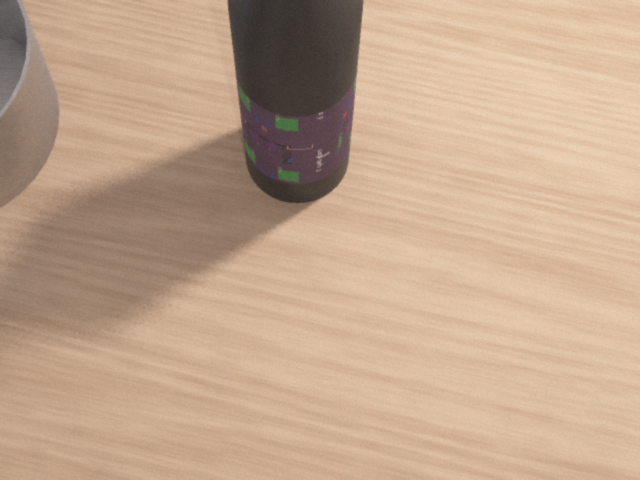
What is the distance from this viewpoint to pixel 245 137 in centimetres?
83.2

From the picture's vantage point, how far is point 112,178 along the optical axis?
2.934 feet

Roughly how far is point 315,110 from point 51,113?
0.26 metres

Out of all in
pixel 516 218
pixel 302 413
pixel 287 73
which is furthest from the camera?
pixel 516 218

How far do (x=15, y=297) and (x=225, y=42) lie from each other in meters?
0.29

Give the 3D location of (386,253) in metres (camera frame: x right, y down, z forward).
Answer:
(0.055, 0.011, 0.874)

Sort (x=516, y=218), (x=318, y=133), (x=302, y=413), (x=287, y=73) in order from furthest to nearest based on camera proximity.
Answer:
(x=516, y=218)
(x=302, y=413)
(x=318, y=133)
(x=287, y=73)

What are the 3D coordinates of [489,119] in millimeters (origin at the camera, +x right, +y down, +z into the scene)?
(147, -104, 919)

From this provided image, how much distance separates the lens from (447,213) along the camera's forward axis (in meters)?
0.89

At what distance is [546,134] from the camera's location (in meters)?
0.92

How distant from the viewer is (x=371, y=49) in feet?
3.09

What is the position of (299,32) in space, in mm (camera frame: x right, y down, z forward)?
(-13, -129, 659)

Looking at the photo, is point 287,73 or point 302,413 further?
point 302,413

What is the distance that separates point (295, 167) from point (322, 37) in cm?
17.3

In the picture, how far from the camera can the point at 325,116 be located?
29.72 inches

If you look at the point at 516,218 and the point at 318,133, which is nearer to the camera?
the point at 318,133

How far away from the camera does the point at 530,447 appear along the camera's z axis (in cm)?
81.9

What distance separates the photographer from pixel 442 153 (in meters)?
0.91

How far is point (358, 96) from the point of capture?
0.93 m

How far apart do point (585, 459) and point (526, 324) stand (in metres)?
0.11

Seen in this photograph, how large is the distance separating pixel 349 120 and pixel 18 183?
282 mm

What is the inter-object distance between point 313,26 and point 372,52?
0.29m
